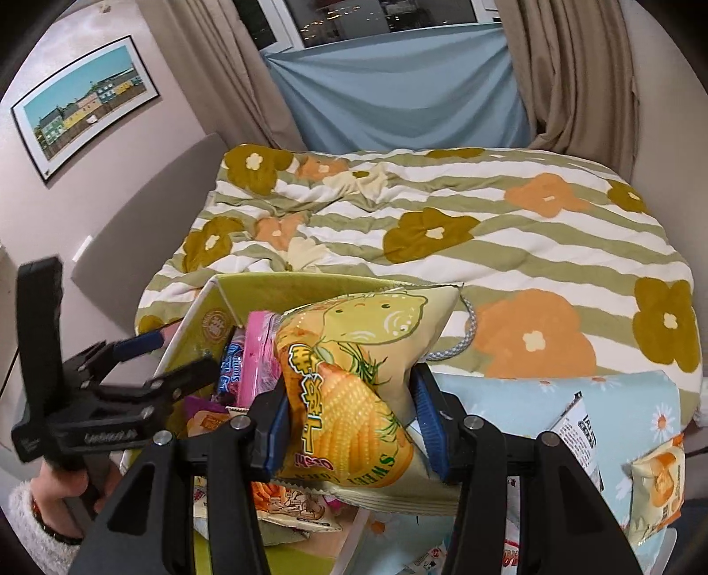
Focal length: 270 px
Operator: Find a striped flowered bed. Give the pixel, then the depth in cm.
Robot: (443, 239), 66 cm
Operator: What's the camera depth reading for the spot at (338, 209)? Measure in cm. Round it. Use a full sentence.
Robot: Along the camera's viewing axis, the spot at (338, 209) is 89 cm out.
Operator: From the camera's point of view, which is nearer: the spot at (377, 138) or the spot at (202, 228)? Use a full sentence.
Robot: Of the spot at (377, 138) and the spot at (202, 228), the camera is closer to the spot at (202, 228).
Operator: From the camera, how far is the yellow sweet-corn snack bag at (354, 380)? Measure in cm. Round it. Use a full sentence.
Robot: The image puts the yellow sweet-corn snack bag at (354, 380) at a depth of 9 cm.
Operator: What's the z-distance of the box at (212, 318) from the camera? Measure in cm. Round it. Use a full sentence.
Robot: Seen from the camera, the box at (212, 318) lies at a depth of 31 cm.
